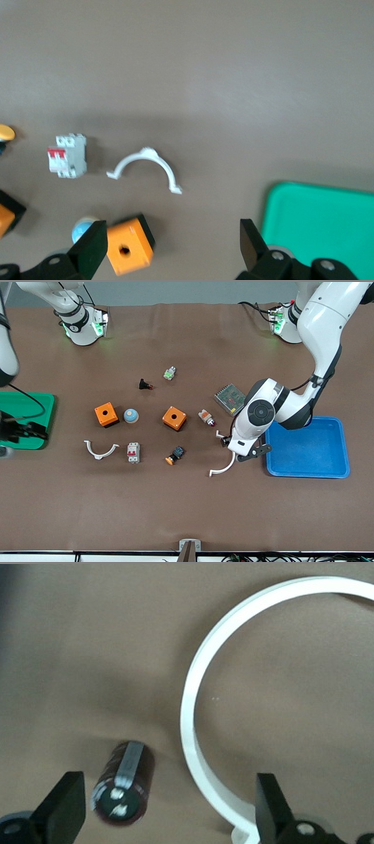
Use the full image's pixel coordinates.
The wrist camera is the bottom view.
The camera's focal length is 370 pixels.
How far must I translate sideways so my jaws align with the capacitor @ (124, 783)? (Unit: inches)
left: 1.0
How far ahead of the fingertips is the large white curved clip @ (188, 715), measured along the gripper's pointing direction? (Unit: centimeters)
4.5
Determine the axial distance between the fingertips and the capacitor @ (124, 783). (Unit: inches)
1.1
